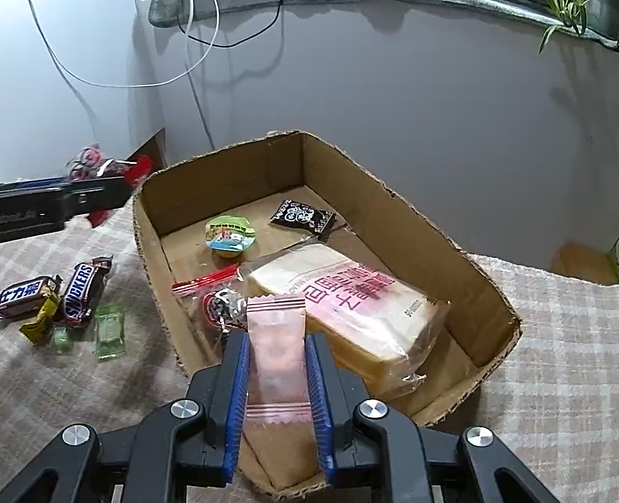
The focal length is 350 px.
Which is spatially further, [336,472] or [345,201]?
[345,201]

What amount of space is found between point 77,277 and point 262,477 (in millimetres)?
213

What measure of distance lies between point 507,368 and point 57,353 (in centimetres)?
33.7

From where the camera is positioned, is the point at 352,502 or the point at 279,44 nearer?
the point at 352,502

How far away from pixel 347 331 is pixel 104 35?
26.30 inches

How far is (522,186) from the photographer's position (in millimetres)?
595

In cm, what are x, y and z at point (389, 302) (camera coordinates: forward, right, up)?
(19.1, 4.4, -2.8)

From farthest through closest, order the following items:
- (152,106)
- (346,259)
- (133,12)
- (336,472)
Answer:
(152,106)
(133,12)
(346,259)
(336,472)

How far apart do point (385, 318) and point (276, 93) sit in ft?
1.848

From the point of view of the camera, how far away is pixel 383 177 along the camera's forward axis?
680 mm

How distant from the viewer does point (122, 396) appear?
0.653 ft

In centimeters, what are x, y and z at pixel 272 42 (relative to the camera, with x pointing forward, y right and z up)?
(55.1, -5.8, 37.3)

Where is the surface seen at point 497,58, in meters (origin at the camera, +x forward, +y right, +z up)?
(0.455, 0.315, 0.310)

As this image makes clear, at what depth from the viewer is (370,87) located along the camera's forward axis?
56.4cm

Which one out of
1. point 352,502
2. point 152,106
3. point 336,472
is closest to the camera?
point 336,472

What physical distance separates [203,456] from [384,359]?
114 millimetres

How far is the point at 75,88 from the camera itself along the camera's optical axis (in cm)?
46.6

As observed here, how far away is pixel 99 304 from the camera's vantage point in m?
0.250

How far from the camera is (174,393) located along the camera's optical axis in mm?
205

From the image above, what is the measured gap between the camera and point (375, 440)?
0.070m

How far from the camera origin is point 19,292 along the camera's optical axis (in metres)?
0.232

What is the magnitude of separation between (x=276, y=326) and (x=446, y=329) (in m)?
0.154

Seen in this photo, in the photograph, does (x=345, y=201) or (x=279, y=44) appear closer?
(x=345, y=201)
